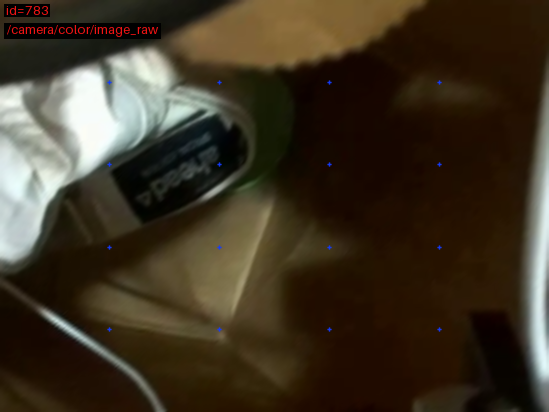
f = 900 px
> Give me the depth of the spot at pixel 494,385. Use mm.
From the viewpoint of this photo, the spot at pixel 494,385 is 134 mm away.
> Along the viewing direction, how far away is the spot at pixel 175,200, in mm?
Relative to the camera, the spot at pixel 175,200 sits at a depth of 379 mm.
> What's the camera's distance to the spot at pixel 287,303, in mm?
Seen from the camera, the spot at pixel 287,303 lies at a depth of 436 mm.
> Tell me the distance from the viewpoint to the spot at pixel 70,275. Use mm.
In this image, the depth of the spot at pixel 70,275 is roughly 417 mm.
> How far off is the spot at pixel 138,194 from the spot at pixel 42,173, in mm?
distance from the spot at pixel 42,173 to the spot at pixel 138,194 is roughly 43 mm
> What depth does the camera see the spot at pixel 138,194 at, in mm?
The spot at pixel 138,194 lies at roughly 372 mm from the camera.
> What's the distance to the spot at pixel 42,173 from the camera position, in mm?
Along the camera's viewing axis, the spot at pixel 42,173 is 342 mm out.
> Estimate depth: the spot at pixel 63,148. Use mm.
The spot at pixel 63,148 appears at a camera distance of 345 mm.
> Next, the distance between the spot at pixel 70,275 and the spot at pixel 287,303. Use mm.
The distance from the spot at pixel 70,275 to the spot at pixel 287,303 is 100 mm.
